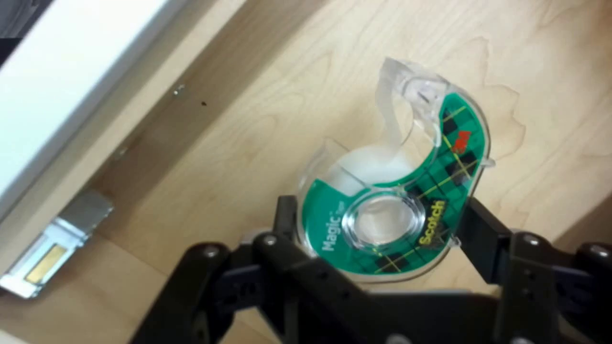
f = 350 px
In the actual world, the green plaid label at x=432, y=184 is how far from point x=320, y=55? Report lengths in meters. 0.103 m
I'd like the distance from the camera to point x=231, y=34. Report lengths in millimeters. 194 mm
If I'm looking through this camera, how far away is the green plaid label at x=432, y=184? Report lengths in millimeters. 153 mm
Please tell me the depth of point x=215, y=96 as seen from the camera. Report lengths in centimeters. 20.5 cm
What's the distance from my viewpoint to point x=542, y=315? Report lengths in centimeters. 7.8 cm
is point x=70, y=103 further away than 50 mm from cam yes
